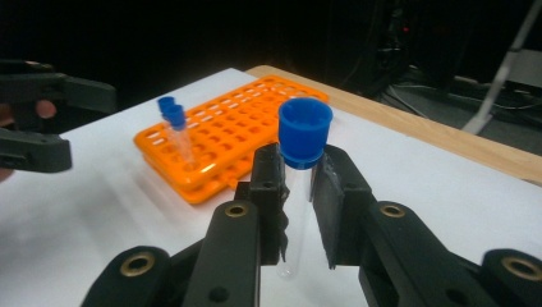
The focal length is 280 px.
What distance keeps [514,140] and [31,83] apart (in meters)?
1.790

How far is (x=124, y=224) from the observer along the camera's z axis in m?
0.294

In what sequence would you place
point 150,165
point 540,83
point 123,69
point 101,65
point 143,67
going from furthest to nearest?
point 540,83 > point 143,67 > point 123,69 > point 101,65 > point 150,165

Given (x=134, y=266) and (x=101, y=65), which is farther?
(x=101, y=65)

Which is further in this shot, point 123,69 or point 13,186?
point 123,69

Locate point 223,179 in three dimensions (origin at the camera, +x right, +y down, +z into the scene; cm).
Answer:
(-5.3, 3.0, 30.9)

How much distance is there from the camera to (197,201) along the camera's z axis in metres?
0.293

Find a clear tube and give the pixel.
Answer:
(294, 218)

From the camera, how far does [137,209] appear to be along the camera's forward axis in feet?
1.013

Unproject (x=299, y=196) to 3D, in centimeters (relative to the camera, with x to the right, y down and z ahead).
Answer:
(0.9, 1.3, 8.5)

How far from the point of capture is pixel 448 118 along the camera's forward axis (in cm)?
153.7

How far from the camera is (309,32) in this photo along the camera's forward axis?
146.7 cm

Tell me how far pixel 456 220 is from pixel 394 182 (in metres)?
0.071

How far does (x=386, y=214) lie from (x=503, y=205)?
310mm

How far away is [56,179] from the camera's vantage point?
0.356 meters

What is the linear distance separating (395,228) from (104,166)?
0.398 m

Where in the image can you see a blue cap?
[304, 132]

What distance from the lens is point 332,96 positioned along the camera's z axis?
20.93 inches

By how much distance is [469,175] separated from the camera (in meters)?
0.323
